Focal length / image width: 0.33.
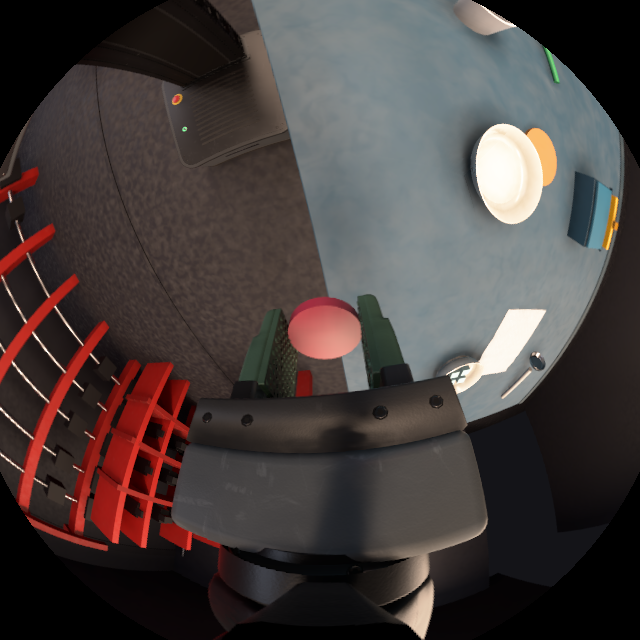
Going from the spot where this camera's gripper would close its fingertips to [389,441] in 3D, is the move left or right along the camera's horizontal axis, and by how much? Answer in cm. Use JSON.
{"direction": "right", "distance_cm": 1.6}

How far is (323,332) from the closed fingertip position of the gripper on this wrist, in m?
0.008

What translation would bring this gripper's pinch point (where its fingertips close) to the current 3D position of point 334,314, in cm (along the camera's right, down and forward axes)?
(0.5, -0.7, -1.6)

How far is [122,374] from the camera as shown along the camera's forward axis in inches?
63.74

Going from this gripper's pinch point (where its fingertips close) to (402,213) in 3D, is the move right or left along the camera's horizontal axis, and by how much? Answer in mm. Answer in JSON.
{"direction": "right", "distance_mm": 93}

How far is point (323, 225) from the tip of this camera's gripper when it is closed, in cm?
14.8

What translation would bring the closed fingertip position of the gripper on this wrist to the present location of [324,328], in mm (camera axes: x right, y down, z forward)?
(0, 1, -9)

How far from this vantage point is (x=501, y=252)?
22.9cm

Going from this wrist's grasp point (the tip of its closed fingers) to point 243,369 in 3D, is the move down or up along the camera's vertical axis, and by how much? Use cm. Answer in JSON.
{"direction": "down", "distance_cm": 1.9}

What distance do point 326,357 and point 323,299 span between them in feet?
0.140

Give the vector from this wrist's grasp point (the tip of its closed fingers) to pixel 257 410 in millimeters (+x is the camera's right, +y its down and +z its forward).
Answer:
(-24, 27, -66)

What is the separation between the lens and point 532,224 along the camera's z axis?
0.617 feet

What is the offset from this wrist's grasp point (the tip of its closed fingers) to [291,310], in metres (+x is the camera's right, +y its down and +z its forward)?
(-0.178, -0.062, 1.168)

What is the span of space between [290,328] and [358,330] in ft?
0.129

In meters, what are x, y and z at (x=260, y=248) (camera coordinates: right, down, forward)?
(-0.309, -0.371, 1.035)

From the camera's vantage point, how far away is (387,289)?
0.283m

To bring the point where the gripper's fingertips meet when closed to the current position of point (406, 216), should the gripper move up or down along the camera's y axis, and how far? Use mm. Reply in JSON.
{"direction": "up", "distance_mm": 125}

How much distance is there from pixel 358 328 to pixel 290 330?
0.039 meters

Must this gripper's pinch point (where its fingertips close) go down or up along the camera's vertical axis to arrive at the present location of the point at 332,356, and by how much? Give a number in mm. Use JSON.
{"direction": "down", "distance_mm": 20}

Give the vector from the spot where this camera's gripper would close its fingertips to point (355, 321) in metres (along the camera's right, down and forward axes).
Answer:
(0.017, -0.003, -0.013)
